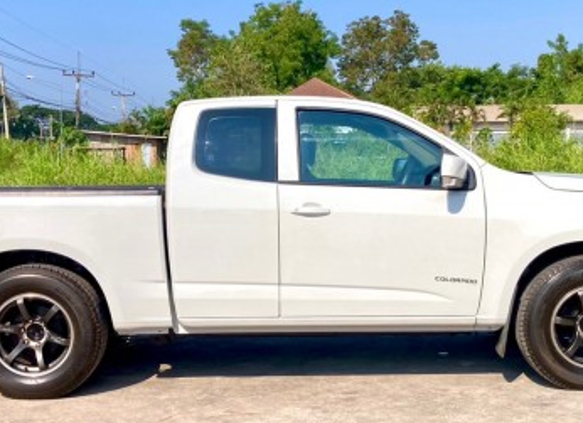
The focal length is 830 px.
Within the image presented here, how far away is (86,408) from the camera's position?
5021mm

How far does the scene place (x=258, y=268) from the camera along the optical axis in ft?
16.8

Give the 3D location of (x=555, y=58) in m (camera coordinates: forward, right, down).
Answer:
(70.15, 21.97, -12.78)

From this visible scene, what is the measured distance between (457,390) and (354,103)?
1.92 metres

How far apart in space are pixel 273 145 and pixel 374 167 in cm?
67

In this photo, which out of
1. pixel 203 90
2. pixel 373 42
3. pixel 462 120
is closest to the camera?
pixel 462 120

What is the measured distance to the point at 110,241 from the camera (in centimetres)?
512

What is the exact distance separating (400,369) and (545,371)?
3.37 feet

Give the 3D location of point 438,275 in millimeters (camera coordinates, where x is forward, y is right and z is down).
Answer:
(5156, 907, 394)

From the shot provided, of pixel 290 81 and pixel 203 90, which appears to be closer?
pixel 203 90

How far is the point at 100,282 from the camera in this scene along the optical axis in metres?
5.15

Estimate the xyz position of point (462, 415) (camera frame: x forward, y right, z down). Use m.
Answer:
(4.78, 0.98, 1.16)

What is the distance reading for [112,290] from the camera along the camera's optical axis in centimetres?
515

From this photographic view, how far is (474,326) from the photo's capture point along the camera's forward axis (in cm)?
524

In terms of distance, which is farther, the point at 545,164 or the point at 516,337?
the point at 545,164

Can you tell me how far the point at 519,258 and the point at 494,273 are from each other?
0.60 ft

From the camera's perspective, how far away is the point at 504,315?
17.1 ft

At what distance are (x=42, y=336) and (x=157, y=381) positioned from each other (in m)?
0.88

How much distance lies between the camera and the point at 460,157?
5167 mm

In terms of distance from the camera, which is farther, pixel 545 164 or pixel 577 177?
pixel 545 164

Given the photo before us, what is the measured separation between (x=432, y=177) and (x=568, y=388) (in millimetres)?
1559

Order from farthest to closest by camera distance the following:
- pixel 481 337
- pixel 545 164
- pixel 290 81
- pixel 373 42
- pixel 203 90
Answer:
pixel 373 42
pixel 290 81
pixel 203 90
pixel 545 164
pixel 481 337

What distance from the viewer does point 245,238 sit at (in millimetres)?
5096
